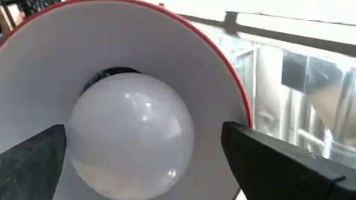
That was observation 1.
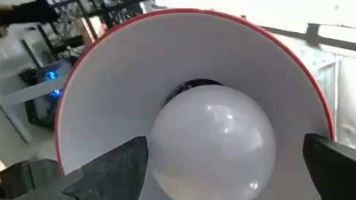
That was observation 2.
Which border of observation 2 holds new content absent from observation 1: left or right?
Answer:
left
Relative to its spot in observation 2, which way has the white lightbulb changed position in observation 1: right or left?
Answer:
left
